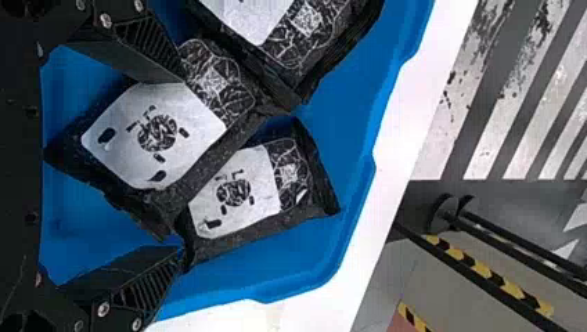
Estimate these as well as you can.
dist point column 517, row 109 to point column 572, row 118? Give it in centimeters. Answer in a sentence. Point column 517, row 109 and point column 572, row 118 sit about 138 cm from each other.
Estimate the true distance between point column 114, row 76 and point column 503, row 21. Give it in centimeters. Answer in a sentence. The distance separating point column 114, row 76 and point column 503, row 21 is roughly 218 cm.
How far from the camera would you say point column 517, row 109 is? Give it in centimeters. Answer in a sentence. The depth of point column 517, row 109 is 228 cm.
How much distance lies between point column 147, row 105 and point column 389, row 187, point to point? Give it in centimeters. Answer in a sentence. distance from point column 147, row 105 to point column 389, row 187 is roughly 32 cm
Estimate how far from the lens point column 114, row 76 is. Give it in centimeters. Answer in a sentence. Along the camera's viewing axis, point column 114, row 76 is 18 cm out.
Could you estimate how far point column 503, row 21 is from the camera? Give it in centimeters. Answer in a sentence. Point column 503, row 21 has a depth from the camera of 172 cm.
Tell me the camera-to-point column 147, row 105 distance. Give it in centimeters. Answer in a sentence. The z-distance from the camera to point column 147, row 105 is 17 cm.
